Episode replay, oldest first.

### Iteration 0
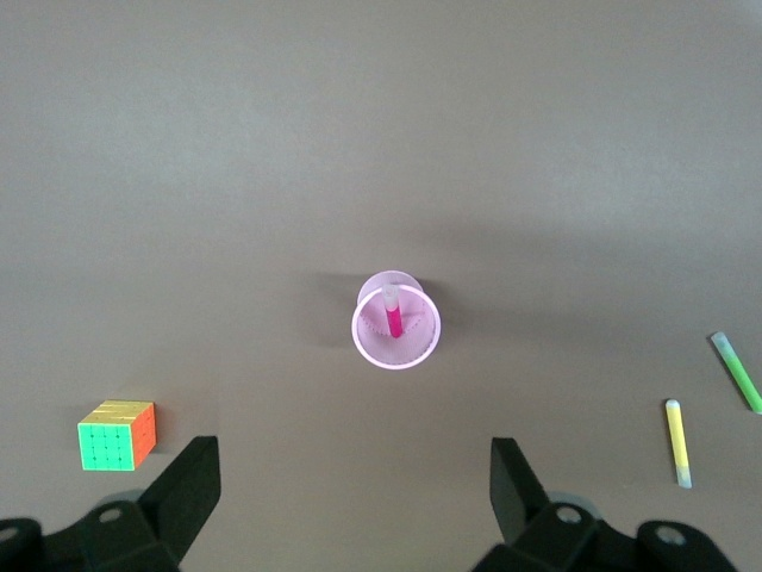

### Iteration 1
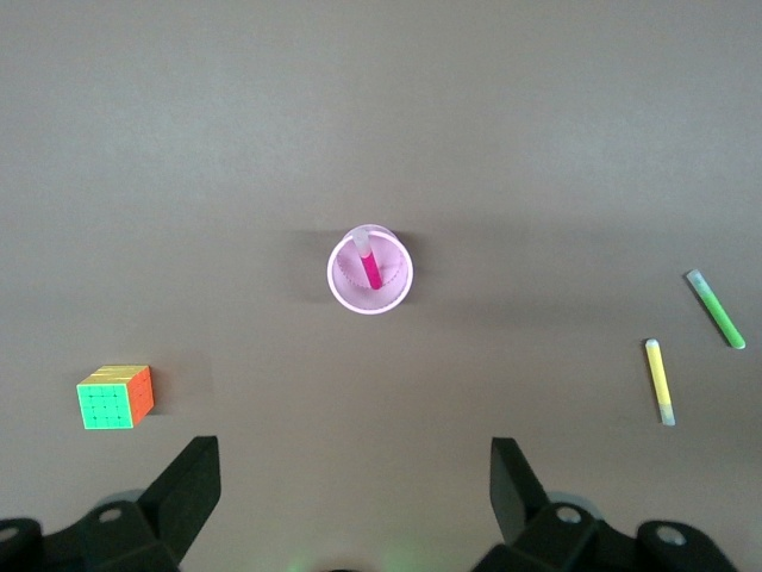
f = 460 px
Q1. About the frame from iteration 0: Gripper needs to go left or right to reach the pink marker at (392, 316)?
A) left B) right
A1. B)

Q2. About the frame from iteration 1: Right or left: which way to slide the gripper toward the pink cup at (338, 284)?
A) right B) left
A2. B)

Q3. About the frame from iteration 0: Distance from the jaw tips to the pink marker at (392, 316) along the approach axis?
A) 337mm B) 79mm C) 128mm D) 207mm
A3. A)

